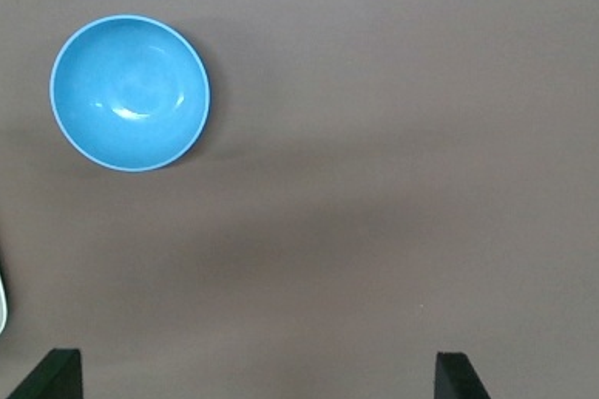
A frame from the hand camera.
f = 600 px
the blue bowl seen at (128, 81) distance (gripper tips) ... 42.9 cm
